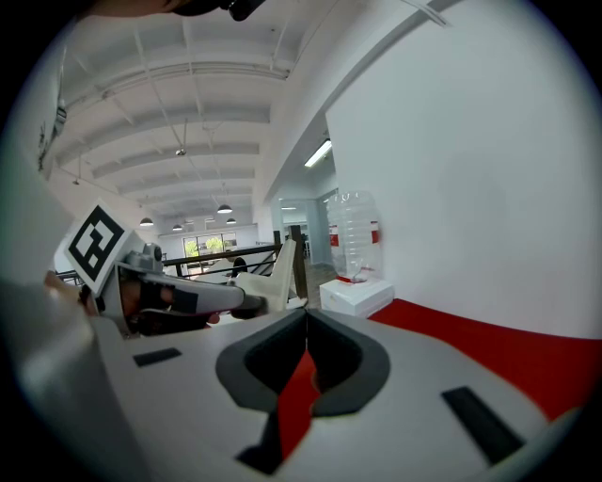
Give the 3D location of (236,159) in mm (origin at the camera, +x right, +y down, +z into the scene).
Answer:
(-2231, -2636, 4058)

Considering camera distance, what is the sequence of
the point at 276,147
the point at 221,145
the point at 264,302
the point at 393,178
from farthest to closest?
the point at 221,145
the point at 276,147
the point at 393,178
the point at 264,302

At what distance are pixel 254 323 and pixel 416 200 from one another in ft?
2.28

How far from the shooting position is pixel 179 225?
4.81 meters

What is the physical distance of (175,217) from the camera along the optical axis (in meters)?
4.78

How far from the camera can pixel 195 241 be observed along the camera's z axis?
5003mm

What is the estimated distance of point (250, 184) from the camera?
5509 millimetres

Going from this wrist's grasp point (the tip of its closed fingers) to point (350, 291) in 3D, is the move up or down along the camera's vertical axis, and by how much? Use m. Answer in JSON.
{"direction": "down", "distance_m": 0.194}

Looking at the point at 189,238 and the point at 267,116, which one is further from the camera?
the point at 189,238

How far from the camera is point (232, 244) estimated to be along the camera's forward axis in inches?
201.14

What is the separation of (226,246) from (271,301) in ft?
18.76

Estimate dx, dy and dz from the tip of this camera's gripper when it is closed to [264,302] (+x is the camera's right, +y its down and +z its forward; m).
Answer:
(-0.040, 0.024, 0.053)

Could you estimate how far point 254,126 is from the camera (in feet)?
9.49

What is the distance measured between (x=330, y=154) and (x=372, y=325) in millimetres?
4175

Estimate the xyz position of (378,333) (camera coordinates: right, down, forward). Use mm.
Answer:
(40, 51, 63)

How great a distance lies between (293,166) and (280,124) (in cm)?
75.7

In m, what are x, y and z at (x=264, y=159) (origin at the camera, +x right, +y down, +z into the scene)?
(-0.973, -1.978, 3.173)

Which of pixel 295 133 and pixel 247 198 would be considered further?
pixel 247 198

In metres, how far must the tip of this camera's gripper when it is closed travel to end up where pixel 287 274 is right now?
0.07

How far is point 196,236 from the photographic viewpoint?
16.035ft

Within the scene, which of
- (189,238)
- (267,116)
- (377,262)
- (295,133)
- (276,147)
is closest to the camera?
(377,262)

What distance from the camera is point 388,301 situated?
0.62 metres

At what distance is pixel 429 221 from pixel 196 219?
692.1 cm

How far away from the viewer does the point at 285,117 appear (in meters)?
1.68

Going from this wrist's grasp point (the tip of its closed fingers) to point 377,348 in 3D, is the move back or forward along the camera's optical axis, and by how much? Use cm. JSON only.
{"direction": "back", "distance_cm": 5.6}

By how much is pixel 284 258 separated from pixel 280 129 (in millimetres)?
2496

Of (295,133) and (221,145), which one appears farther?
(221,145)
